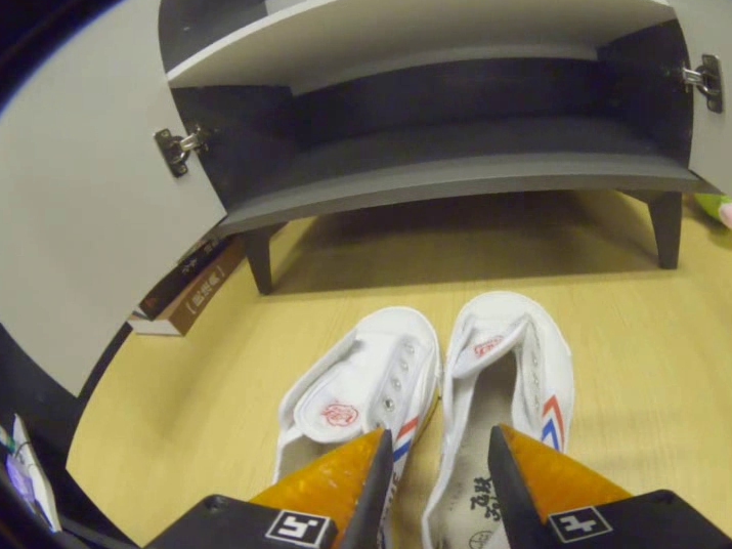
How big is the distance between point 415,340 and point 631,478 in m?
0.195

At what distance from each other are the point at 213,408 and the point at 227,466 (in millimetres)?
76

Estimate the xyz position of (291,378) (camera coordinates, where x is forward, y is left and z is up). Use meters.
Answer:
(0.286, 0.073, -0.106)

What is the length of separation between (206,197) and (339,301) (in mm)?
192

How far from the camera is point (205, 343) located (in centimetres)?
37.3

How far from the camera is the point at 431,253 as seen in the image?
37.1cm

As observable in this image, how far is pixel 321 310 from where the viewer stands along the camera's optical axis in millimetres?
350

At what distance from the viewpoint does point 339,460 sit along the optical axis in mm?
110

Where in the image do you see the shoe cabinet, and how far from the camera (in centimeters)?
(446, 170), 25.6 centimeters

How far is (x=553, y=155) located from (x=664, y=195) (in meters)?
0.116

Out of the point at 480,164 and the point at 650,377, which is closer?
the point at 650,377

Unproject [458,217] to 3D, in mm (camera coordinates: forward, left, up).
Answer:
(418, -119, 87)

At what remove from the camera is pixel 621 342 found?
197mm

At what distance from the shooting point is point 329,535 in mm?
59

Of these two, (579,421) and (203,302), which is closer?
(579,421)

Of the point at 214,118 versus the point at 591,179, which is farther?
the point at 214,118

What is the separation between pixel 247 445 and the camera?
23.7cm

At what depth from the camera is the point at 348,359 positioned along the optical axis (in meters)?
0.215
